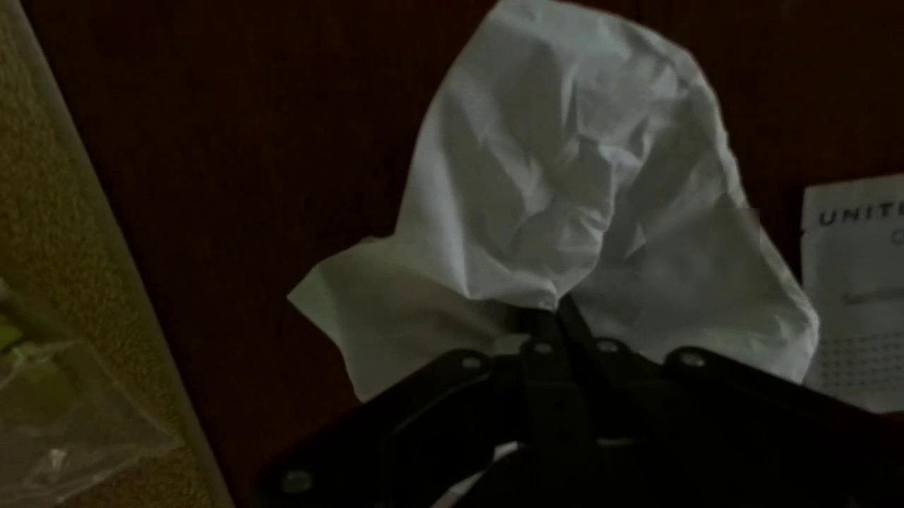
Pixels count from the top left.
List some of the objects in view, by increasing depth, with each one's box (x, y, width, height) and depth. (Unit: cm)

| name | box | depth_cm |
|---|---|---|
| white paper packet | [802, 174, 102, 238] | 16.7 |
| clear plastic bag | [0, 274, 182, 234] | 16.8 |

